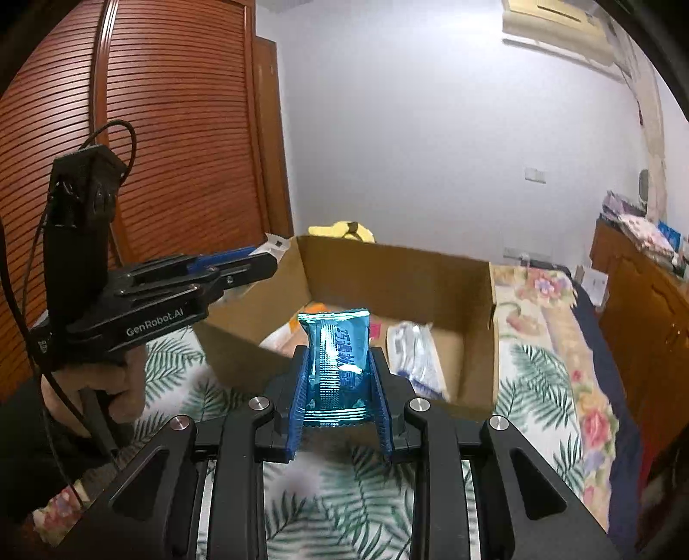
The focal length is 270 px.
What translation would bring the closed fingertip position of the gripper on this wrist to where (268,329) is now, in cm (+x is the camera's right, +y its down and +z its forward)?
(-10.4, 2.9, 25.8)

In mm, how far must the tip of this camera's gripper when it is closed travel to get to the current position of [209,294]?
80

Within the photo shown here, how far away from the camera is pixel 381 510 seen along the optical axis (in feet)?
0.568

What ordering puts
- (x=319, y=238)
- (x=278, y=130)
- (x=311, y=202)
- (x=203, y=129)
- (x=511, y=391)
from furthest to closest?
1. (x=311, y=202)
2. (x=278, y=130)
3. (x=203, y=129)
4. (x=319, y=238)
5. (x=511, y=391)

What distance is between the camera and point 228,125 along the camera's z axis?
872 mm

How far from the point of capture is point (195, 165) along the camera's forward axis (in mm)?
793

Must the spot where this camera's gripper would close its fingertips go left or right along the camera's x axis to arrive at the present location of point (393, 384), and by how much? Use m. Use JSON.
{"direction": "right", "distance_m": 0.020}

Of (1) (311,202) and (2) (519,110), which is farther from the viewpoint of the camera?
(1) (311,202)

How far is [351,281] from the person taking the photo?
16.71 inches

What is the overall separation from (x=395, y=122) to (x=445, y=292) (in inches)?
67.96

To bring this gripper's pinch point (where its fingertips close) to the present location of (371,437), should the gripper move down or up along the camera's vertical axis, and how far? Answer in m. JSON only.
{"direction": "down", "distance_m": 0.102}

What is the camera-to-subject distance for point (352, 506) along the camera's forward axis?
0.179m

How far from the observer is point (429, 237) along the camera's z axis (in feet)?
6.342

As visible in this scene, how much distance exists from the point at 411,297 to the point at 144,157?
2.801 ft

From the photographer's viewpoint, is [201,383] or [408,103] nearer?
[201,383]

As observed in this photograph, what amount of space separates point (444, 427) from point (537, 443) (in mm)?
271

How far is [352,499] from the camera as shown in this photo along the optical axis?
0.186 metres

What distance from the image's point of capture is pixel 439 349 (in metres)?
0.350

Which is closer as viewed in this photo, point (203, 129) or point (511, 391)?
point (511, 391)

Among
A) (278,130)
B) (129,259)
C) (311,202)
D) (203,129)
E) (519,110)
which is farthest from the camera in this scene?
(311,202)

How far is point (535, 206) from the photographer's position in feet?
4.717

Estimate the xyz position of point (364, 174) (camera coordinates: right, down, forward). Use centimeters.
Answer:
(21.7, -85.5, 190.2)

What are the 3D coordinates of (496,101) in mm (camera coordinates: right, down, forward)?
(1071, -1235, 1211)

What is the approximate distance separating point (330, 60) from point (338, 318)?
2.226 m

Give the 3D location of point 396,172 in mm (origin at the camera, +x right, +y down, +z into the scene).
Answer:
(440, -833, 1793)

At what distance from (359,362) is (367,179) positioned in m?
2.000

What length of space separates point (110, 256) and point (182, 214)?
0.302 meters
